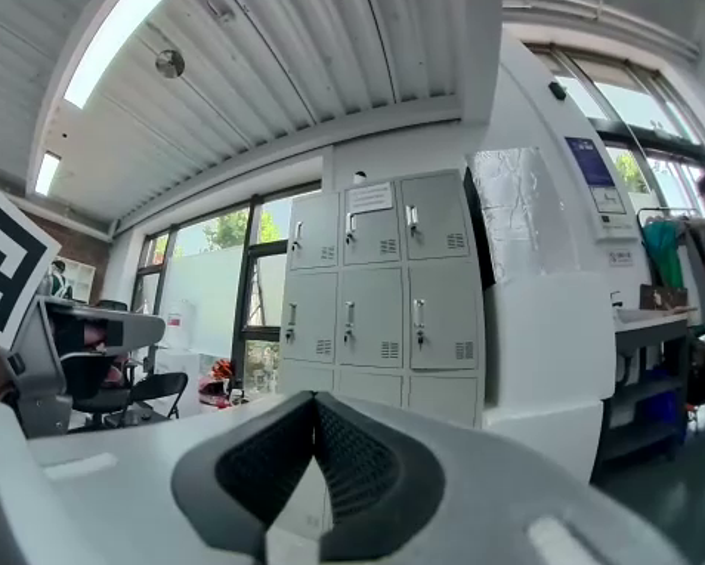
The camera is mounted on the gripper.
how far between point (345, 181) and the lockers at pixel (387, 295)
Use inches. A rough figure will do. It's about 44 in.
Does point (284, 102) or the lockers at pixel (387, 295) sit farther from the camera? Point (284, 102), by depth.
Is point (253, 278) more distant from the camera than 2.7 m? No.
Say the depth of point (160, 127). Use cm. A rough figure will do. Roughly 140 cm from the viewpoint.
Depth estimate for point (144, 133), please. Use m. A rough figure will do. Point (144, 133) sits about 1.39 m away.
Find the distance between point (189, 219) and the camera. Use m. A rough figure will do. It's about 2.58 m away.
